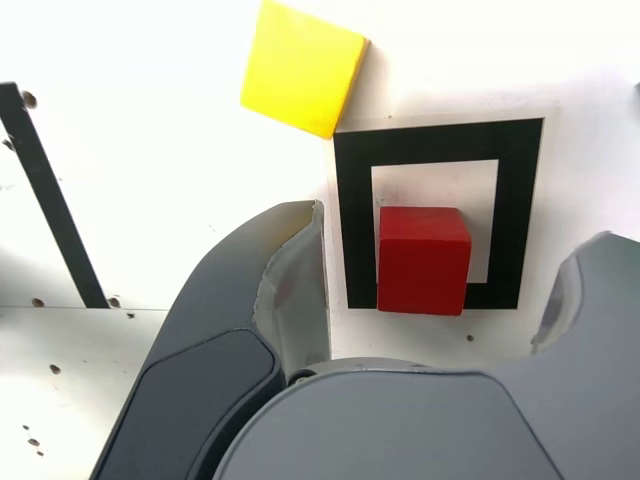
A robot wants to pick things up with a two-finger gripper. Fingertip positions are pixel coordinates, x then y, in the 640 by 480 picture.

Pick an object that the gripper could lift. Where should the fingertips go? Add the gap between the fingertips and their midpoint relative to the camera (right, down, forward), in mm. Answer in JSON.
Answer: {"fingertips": [[359, 248], [479, 249]], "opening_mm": 61, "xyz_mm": [53, 5, 204]}

